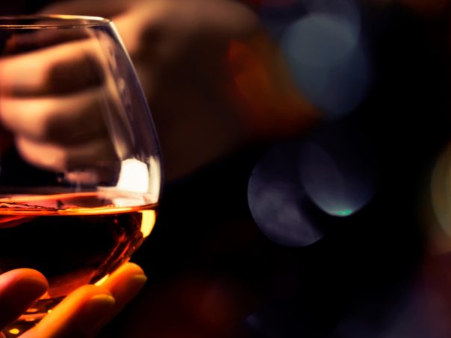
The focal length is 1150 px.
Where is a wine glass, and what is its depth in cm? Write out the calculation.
Location: (25, 155)
Edge pixels: (22, 331), (27, 18)
Span in the image = sqrt((27 - 22)^2 + (331 - 18)^2) = 313 px
Physical span: about 10.7 cm
Depth = focal length * physical span / span in the image = 1150 * 10.7 / 313 = 39.3 cm
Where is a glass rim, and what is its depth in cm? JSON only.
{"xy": [25, 18], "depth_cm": 40.4}
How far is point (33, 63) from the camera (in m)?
0.384
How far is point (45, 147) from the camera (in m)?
0.404
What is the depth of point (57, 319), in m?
0.410
